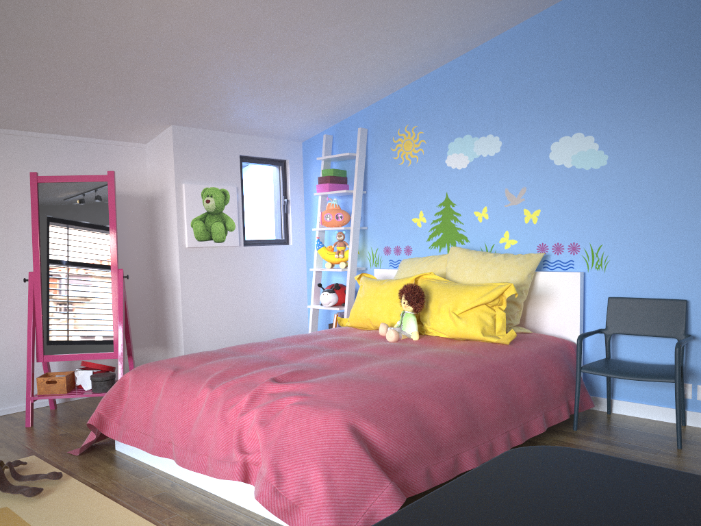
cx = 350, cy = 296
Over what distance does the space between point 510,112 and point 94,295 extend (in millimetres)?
2780

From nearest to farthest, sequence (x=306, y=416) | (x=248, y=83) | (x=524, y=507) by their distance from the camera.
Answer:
(x=524, y=507) → (x=306, y=416) → (x=248, y=83)

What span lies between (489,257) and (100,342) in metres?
2.41

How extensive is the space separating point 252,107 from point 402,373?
2402 mm

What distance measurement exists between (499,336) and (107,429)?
2.02m

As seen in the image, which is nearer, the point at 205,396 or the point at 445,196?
the point at 205,396

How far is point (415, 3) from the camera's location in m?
3.20

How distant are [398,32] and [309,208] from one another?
1.86 m

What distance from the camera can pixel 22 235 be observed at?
3.81 m

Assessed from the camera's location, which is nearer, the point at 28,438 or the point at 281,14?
the point at 281,14

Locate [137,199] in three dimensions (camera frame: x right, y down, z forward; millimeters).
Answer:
(-1534, -698, 4375)

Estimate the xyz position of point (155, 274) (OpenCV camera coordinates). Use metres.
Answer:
(-1.44, -0.16, 4.47)

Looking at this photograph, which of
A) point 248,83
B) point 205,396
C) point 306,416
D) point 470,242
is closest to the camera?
point 306,416

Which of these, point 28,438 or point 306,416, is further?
point 28,438

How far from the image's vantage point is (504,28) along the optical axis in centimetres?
369

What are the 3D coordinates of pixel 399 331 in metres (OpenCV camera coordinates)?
(0.28, 0.20, 3.41)

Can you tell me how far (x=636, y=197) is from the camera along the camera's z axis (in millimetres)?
3298

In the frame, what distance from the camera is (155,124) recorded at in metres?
4.08

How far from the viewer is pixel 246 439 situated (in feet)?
7.32

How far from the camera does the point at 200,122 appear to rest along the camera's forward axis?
4205 mm

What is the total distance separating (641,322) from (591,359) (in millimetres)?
390

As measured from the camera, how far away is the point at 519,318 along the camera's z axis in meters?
3.56

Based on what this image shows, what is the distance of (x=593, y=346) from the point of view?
3524 millimetres
